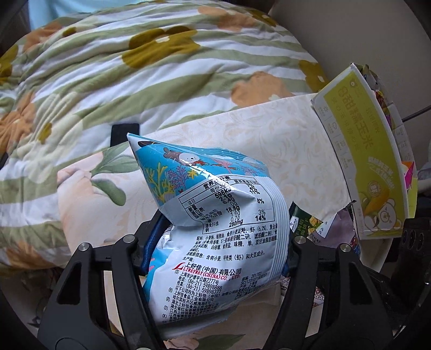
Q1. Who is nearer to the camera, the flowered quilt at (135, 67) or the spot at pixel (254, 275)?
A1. the spot at pixel (254, 275)

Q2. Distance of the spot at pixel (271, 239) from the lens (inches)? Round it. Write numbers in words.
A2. three inches

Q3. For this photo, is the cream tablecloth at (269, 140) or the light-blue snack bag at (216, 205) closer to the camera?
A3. the light-blue snack bag

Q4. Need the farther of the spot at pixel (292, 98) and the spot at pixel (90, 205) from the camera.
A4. the spot at pixel (292, 98)

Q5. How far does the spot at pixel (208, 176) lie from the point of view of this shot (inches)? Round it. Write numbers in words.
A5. three inches

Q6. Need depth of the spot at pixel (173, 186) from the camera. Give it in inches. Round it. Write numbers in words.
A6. three inches

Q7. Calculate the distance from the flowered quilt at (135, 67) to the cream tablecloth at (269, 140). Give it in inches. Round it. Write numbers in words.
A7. seventeen inches

